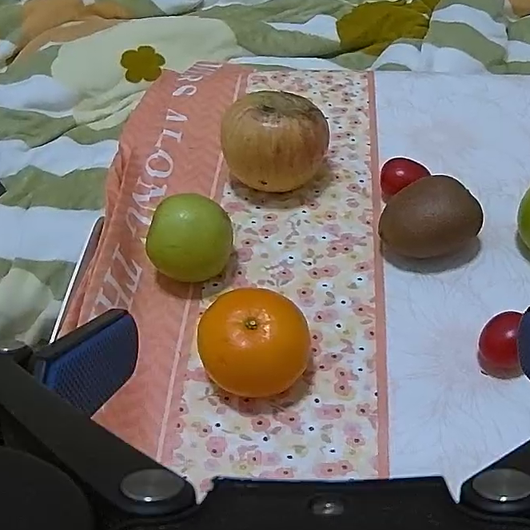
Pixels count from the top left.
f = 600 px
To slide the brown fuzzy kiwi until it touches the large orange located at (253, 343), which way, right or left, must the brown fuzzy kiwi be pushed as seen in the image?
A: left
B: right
A

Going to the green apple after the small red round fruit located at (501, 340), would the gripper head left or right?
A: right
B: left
B

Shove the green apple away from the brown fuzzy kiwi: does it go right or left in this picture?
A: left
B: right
A

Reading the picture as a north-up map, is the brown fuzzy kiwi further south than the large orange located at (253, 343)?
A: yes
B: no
B

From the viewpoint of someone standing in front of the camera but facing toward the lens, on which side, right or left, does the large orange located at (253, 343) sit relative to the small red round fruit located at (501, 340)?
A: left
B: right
B

